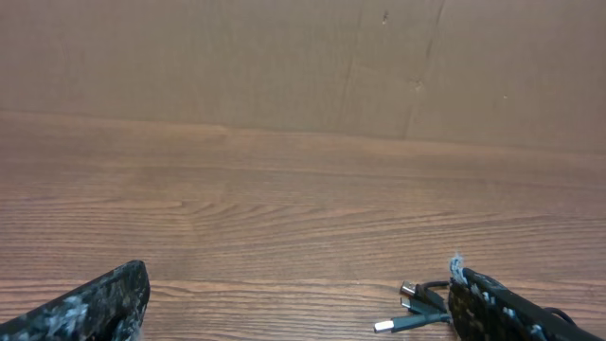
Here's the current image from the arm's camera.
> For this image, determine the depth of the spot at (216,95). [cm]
58.5 cm
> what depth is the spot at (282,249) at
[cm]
33.8 cm
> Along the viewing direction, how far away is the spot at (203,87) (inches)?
22.7 in
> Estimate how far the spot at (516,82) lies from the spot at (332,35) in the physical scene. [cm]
39.7 cm
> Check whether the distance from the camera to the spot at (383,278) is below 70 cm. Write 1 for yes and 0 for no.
1
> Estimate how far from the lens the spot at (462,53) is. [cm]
58.8 cm
